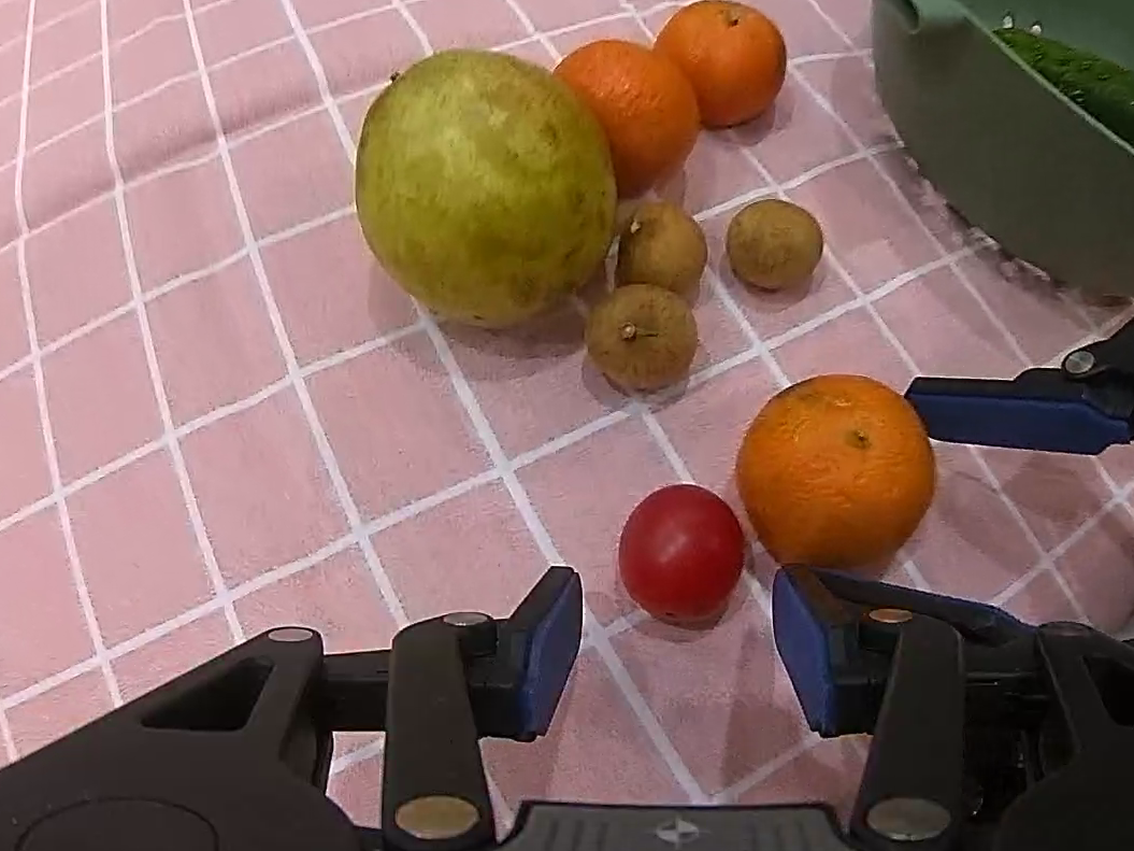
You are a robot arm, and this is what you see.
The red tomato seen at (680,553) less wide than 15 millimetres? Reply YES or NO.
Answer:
NO
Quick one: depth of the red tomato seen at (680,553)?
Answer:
About 17.1 centimetres from the camera.
